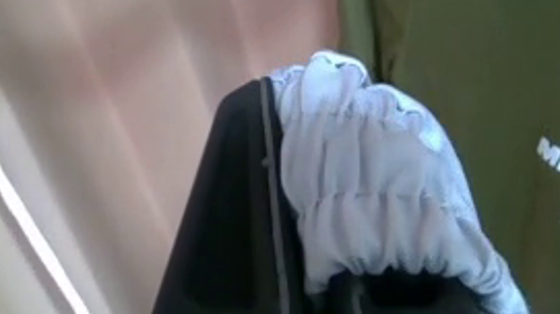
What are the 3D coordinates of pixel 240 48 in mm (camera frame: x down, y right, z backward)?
(-106, -40, -652)

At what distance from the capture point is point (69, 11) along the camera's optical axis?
1.832 feet

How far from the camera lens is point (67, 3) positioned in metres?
0.554

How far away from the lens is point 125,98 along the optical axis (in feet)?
2.040

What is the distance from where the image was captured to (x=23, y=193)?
592 millimetres

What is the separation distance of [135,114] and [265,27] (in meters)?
0.152

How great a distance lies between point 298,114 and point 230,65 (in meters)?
0.555

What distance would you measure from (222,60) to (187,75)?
44 millimetres

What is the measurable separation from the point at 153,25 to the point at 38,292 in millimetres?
298

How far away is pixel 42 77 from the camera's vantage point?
1.852ft

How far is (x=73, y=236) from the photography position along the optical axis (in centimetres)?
64.9

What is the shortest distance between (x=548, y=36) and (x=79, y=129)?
15.94 inches

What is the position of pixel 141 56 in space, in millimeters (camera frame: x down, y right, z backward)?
(-89, -125, -590)

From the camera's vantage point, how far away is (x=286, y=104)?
0.329 feet

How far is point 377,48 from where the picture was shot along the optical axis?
1.638 feet

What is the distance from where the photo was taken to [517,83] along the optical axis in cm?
44.5

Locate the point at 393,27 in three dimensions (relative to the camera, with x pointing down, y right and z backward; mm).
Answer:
(-92, 79, -479)
